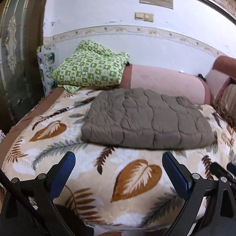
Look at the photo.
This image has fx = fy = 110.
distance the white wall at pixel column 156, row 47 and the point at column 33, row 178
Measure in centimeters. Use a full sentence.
As the crow flies, the white wall at pixel column 156, row 47 to the point at column 33, row 178 is 117.7 cm.
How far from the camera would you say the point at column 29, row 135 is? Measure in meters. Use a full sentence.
In camera coordinates, the point at column 29, row 135 has a depth of 0.366 m.
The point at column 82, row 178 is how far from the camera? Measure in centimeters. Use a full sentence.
Looking through the camera, the point at column 82, row 178 is about 26.3 cm away.
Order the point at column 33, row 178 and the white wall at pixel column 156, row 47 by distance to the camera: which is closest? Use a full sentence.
Of the point at column 33, row 178 and the white wall at pixel column 156, row 47, nearest the camera position is the point at column 33, row 178.
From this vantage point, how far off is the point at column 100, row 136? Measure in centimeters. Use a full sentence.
The z-distance from the camera to the point at column 100, row 136 is 33.2 cm.
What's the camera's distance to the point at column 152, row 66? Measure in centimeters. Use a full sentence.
The point at column 152, row 66 is at a depth of 89.7 cm.
